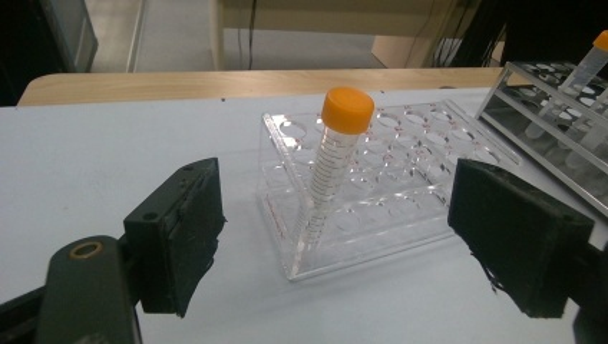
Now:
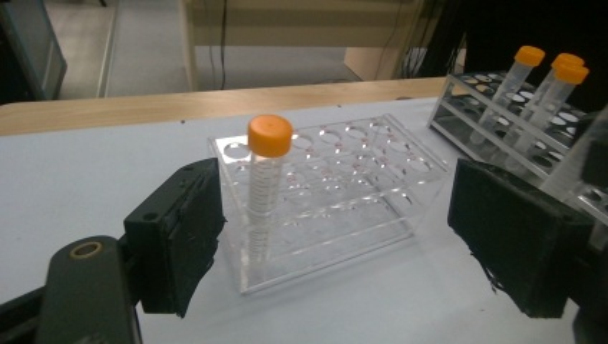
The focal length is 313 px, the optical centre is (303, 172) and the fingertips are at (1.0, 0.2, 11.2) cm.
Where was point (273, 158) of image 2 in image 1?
[350, 135]
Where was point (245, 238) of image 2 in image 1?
[304, 223]
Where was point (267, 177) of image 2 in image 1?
[339, 156]
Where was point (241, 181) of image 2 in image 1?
[301, 161]
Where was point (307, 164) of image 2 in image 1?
[367, 147]
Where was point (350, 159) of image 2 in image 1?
[412, 145]
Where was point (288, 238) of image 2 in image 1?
[344, 226]
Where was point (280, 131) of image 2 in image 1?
[362, 104]
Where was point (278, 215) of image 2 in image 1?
[339, 200]
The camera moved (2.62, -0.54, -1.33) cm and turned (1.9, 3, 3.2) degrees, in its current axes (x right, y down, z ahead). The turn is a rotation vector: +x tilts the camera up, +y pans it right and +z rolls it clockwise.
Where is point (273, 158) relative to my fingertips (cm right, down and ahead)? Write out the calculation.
Match in image 1: (350, 135)
Lens distortion: small
Corrected for the turn = (350, 135) rotated by (-1.9, -3, -3.2) degrees = (331, 144)
Shift in x = 331 − 273 = 58 px
Pixels from centre = 331 − 303 = 28 px
Depth = (focal length × move right − pixels from centre × move ahead) / shift = (313 × 2.62 − 28 × (-1.33)) / 58 = (820.06 − (-37.24)) / 58 = 857.3 / 58 = 14.8 cm
Right of the camera = (x − centre x) × depth / focal length = (273 − 303) × 14.8 / 313 = -1.4 cm
Down from the camera = (y − centre y) × depth / focal length = (158 − 172) × 14.8 / 313 = -0.7 cm
From the fingertips = (right, down, depth) − fingertips = (-1.4, -0.7, 14.8) − (1.0, 0.2, 11.2) = (-2.4, -0.9, 3.6) cm
Would closing now pinch that exact spot? no
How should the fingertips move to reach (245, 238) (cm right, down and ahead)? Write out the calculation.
Match in image 1: (304, 223)
Lens distortion: small
Corrected for the turn = (304, 223) rotated by (-1.9, -3, -3.2) degrees = (291, 234)
Shift in x = 291 − 245 = 46 px
Pixels from centre = 291 − 303 = -12 px
Depth = (focal length × move right − pixels from centre × move ahead) / shift = (313 × 2.62 − (-12) × (-1.33)) / 46 = (820.06 − 15.96) / 46 = 804.1 / 46 = 17.5 cm
Right of the camera = (x − centre x) × depth / focal length = (245 − 303) × 17.5 / 313 = -3.2 cm
Down from the camera = (y − centre y) × depth / focal length = (238 − 172) × 17.5 / 313 = 3.7 cm
From the fingertips = (right, down, depth) − fingertips = (-3.2, 3.7, 17.5) − (1.0, 0.2, 11.2) = (-4.2, 3.5, 6.3) cm
Would closing now pinch that exact spot? no
